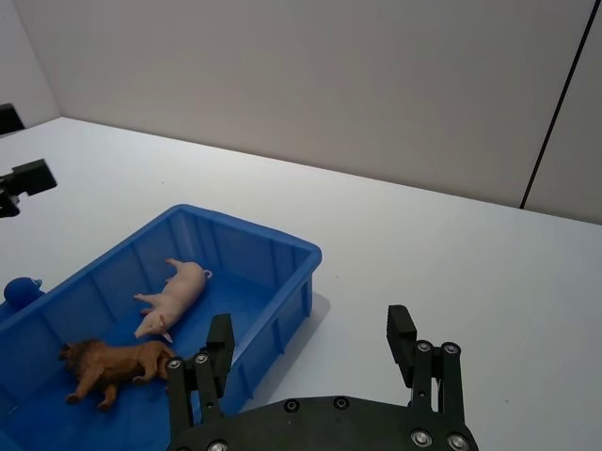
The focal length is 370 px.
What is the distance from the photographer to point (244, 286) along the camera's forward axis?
394 millimetres

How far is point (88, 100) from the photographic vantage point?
2.651 ft

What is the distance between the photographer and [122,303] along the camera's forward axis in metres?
0.358

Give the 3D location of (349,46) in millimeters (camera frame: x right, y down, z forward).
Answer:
(66, -239, 490)

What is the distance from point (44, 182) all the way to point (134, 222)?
10.95 inches

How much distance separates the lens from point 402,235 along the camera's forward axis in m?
0.459

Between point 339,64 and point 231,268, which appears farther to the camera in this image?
point 339,64

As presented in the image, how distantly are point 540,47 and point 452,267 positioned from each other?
256 millimetres

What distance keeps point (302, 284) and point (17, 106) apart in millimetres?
858

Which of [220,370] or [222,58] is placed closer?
[220,370]

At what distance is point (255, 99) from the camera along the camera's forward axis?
0.604 meters

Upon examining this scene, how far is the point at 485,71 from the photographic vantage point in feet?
1.418

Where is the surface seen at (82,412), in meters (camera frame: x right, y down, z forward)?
(-0.171, 0.147, 0.288)

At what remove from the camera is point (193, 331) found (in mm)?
350

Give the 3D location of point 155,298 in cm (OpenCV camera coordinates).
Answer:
(-13.5, 6.8, 34.7)

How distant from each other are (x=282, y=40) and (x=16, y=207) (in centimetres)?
42.5

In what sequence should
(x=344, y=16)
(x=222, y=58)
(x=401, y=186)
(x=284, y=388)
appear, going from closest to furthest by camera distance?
(x=284, y=388)
(x=344, y=16)
(x=401, y=186)
(x=222, y=58)

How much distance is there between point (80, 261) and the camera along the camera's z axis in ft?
1.452

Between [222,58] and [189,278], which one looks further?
[222,58]

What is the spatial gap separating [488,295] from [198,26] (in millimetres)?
557

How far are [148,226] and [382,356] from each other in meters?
0.256

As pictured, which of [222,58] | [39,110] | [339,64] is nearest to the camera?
[339,64]

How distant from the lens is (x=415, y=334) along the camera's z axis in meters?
0.159
